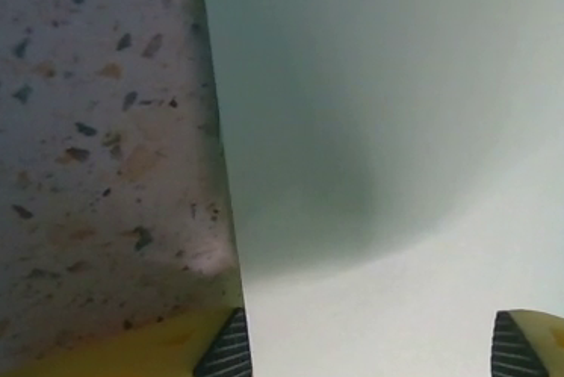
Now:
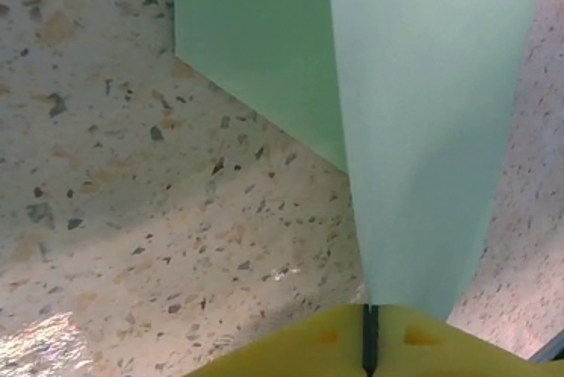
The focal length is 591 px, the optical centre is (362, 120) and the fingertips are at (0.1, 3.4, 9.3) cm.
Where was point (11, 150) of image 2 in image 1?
[98, 289]
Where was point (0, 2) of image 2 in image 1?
[80, 147]
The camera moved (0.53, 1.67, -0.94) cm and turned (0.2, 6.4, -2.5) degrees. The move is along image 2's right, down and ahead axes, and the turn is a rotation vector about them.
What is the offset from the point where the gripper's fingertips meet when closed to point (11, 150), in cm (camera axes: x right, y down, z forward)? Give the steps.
Same point in image 1: (98, 289)
Lens distortion: small
Corrected for the turn = (98, 289) rotated by (-0.2, -6.4, 2.5) degrees = (6, 288)
Shift in y = 288 - 150 = 138 px
Pixels from centre = 288 - 120 = 168 px
Depth = (focal length · move down - pixels from centre · move ahead) / shift = (591 · 1.67 - 168 · (-0.94)) / 138 = (986.97 - (-157.92)) / 138 = 1144.89 / 138 = 8.3 cm
Right of the camera = (x - centre x) · depth / focal length = (11 - 362) · 8.3 / 591 = -4.9 cm
Down from the camera = (y - centre y) · depth / focal length = (150 - 120) · 8.3 / 591 = 0.4 cm
From the fingertips = (right, down, depth) - fingertips = (-4.9, 0.4, 8.3) - (0.1, 3.4, 9.3) = (-5.0, -3.0, -1.0) cm
Between the fingers? no
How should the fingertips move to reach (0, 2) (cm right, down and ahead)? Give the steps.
Same point in image 1: (80, 147)
Lens distortion: small
Corrected for the turn = (80, 147) rotated by (-0.2, -6.4, 2.5) degrees = (-7, 136)
Shift in y = 136 - 2 = 134 px
Pixels from centre = 136 - 120 = 16 px
Depth = (focal length · move down - pixels from centre · move ahead) / shift = (591 · 1.67 - 16 · (-0.94)) / 134 = (986.97 - (-15.04)) / 134 = 1002.01 / 134 = 7.5 cm
Right of the camera = (x - centre x) · depth / focal length = (0 - 362) · 7.5 / 591 = -4.6 cm
Down from the camera = (y - centre y) · depth / focal length = (2 - 120) · 7.5 / 591 = -1.5 cm
From the fingertips = (right, down, depth) - fingertips = (-4.6, -1.5, 7.5) - (0.1, 3.4, 9.3) = (-4.7, -4.9, -1.8) cm
Between the fingers? no
